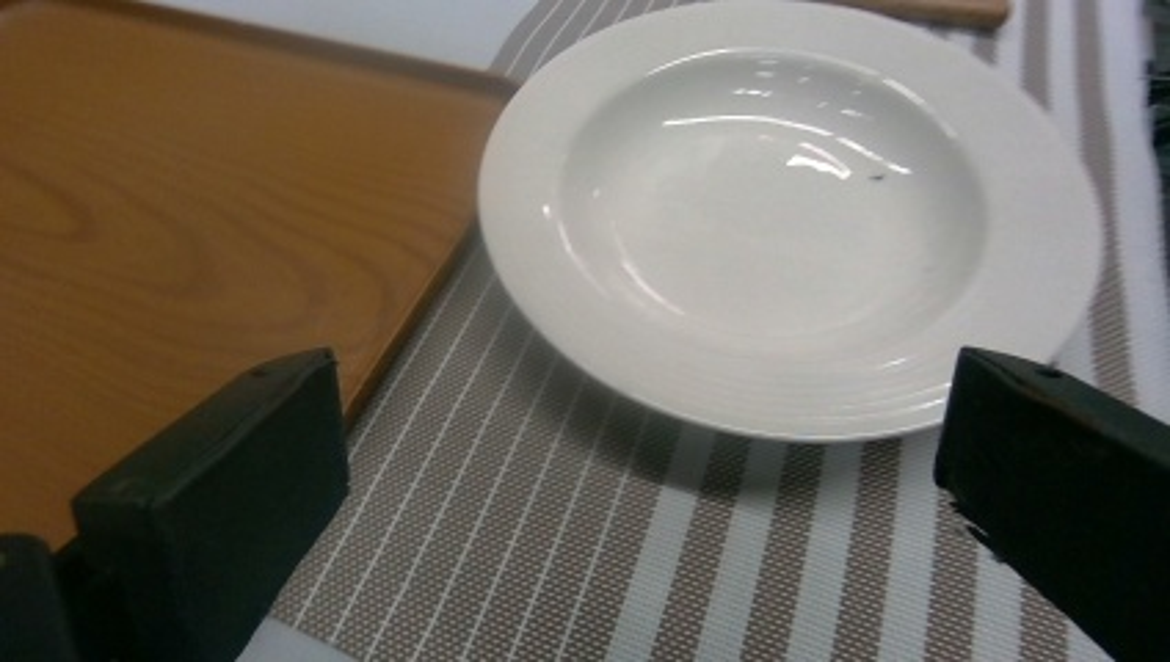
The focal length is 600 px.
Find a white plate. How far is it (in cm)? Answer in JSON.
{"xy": [790, 213], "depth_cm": 23.6}
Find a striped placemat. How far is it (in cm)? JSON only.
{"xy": [567, 528], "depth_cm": 18.4}
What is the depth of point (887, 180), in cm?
24.1
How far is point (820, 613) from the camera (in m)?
0.166
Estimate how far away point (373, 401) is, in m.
0.212
